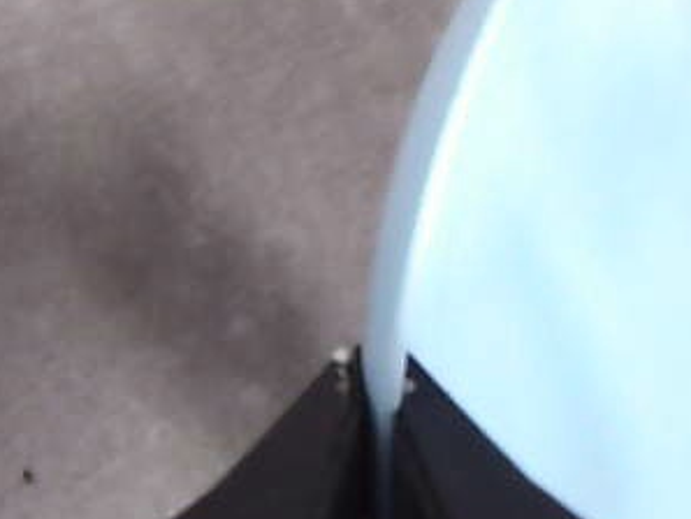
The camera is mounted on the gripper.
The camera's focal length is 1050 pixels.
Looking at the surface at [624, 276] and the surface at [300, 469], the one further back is the surface at [624, 276].
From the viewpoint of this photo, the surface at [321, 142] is 13.8 inches away.
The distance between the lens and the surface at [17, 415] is 11.5 inches.
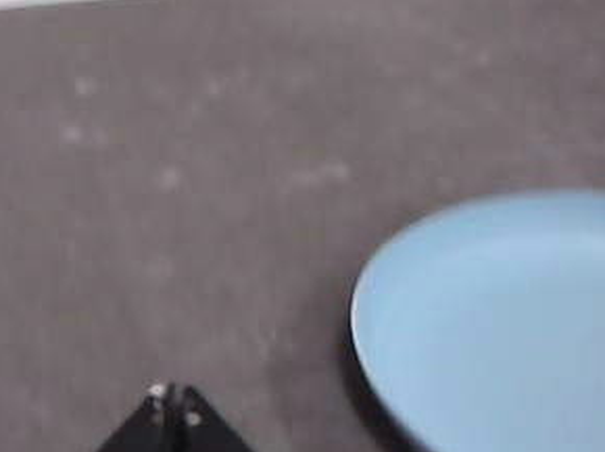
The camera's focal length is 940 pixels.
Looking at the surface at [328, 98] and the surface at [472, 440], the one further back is the surface at [328, 98].
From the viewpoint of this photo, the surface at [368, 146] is 20.8 inches away.
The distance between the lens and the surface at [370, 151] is 20.7 inches.
